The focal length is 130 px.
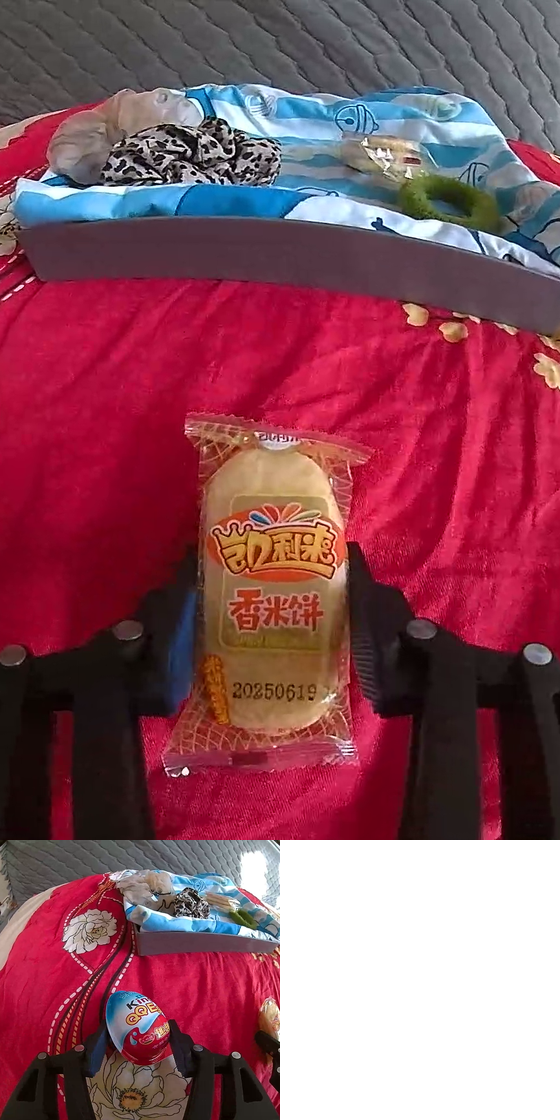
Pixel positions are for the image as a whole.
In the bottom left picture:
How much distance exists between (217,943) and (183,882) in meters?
0.221

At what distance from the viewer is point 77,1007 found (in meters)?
0.125

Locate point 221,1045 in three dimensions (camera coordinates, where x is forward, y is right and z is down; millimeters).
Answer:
(113, 90, 71)

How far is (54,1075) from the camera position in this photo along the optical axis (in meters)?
0.052

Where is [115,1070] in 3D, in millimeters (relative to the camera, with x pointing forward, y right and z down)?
(102, -23, 85)

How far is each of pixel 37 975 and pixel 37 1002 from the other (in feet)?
0.130

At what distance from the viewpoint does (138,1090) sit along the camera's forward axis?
3.77 inches

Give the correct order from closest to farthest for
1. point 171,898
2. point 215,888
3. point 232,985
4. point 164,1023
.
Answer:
point 164,1023, point 232,985, point 171,898, point 215,888

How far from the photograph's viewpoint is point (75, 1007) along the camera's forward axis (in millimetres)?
125

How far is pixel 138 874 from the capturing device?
15.6 cm

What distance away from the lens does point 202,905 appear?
18.2 centimetres

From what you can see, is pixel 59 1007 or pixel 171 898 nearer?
pixel 59 1007

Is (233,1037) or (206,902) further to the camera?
(206,902)

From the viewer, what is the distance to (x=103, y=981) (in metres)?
0.145

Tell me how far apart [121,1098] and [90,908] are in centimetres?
28.2

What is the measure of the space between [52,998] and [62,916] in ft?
0.534

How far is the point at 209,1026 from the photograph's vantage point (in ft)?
0.411
